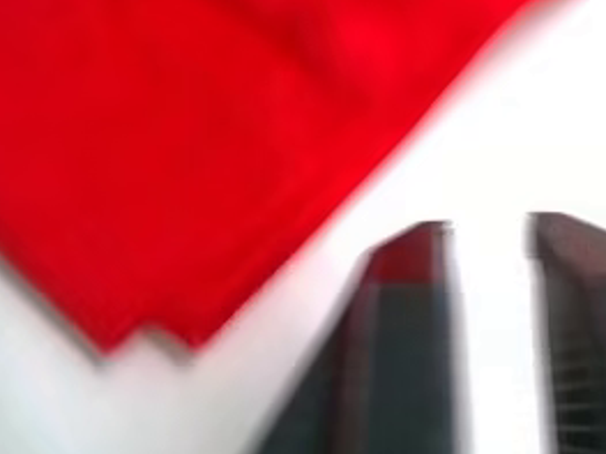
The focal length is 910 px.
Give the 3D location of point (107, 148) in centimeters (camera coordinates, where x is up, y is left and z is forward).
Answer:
(1.3, 3.1, 14.9)

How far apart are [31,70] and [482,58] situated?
0.251ft

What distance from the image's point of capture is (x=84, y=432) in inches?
5.21

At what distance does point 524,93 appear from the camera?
0.153m

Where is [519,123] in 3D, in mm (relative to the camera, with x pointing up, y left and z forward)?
(18, -37, 150)

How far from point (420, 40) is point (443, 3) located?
0.010 meters

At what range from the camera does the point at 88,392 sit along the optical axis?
0.135 meters

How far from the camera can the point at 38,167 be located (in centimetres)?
14.8

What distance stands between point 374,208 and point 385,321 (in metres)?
0.070

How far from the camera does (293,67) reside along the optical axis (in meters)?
0.157

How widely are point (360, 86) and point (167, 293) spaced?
0.158ft

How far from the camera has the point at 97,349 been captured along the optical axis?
13.7cm

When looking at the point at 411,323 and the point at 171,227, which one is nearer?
the point at 411,323

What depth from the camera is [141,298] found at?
0.448ft

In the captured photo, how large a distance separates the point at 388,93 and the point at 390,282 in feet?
0.263

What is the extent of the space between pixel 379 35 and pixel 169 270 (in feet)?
0.183

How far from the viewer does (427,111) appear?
5.95 inches

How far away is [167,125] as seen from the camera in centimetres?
15.1

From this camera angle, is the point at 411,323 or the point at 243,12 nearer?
the point at 411,323

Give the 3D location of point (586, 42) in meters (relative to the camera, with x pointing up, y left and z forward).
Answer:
(0.034, -0.052, 0.159)
